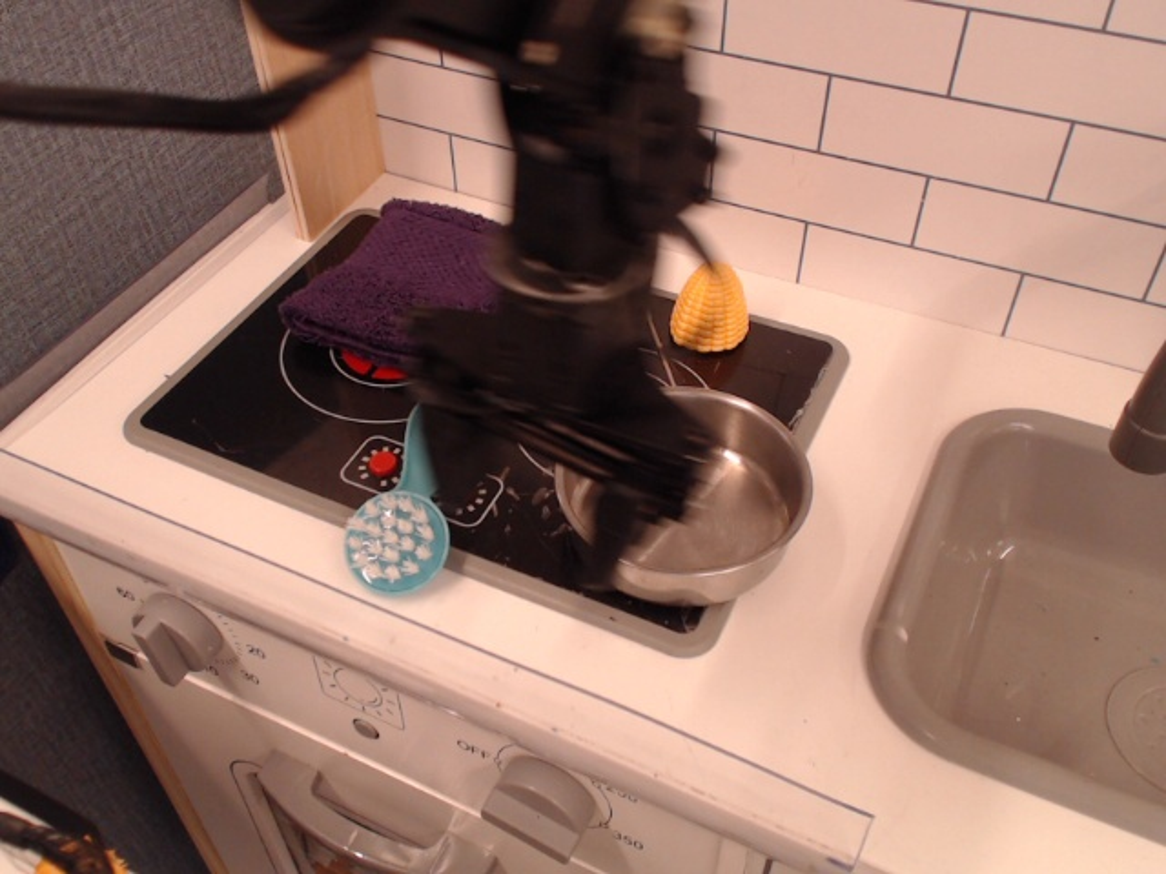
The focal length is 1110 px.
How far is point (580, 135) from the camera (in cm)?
25.9
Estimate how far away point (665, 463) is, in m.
0.312
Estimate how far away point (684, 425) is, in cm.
30.7
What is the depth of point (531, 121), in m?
0.262
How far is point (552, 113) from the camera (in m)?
0.265
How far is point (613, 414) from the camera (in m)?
0.308
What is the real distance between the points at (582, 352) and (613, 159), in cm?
5.5
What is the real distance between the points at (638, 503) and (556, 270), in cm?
7.2
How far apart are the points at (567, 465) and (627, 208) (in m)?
0.095
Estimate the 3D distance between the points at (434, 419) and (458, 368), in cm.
1.7
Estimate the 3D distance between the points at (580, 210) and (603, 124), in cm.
2.2
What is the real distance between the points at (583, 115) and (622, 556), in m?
0.129
